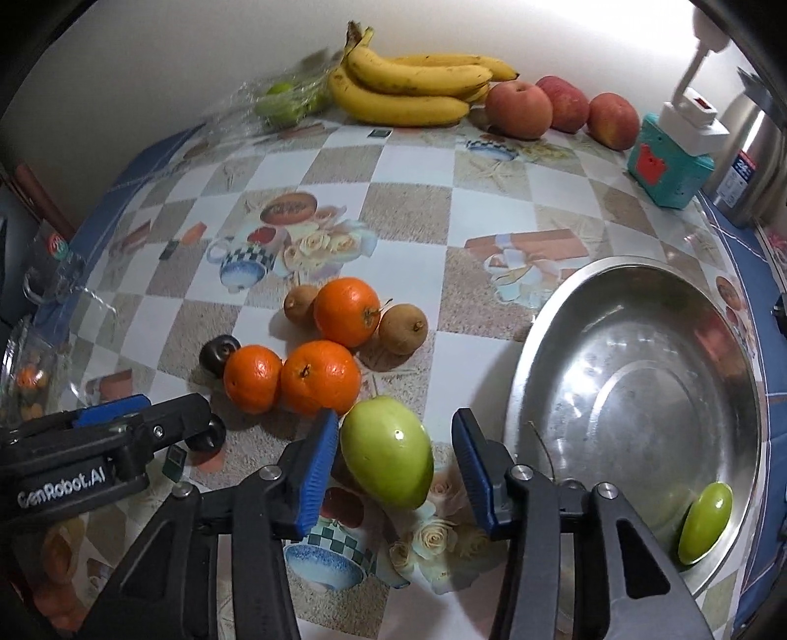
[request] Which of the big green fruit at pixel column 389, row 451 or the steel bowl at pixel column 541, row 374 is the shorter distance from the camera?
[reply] Of the big green fruit at pixel column 389, row 451 and the steel bowl at pixel column 541, row 374, nearest the camera position is the big green fruit.
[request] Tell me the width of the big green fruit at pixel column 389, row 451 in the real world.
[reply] A gripper closing on the big green fruit at pixel column 389, row 451 needs an opening of about 3.7 cm.
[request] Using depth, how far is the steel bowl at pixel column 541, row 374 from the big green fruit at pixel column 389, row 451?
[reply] The distance of the steel bowl at pixel column 541, row 374 from the big green fruit at pixel column 389, row 451 is about 8.3 cm.
